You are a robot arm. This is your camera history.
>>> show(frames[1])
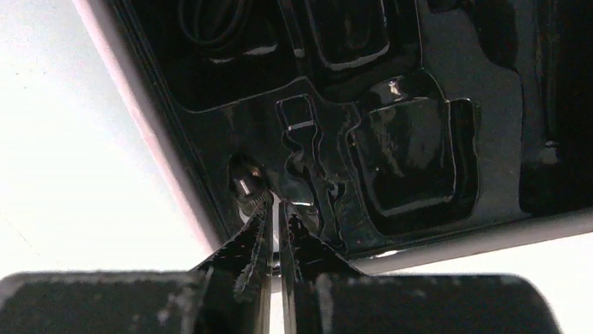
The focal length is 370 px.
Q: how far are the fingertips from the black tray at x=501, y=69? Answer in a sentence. The black tray at x=501, y=69 lies roughly 10 centimetres from the fingertips.
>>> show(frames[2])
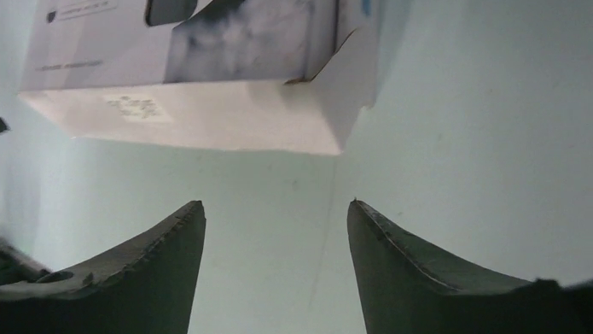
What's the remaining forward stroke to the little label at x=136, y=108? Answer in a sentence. Depth-wise, along the approach, the little label at x=136, y=108 lies in front of the fingers by 10 centimetres.
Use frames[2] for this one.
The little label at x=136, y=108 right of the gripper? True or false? False
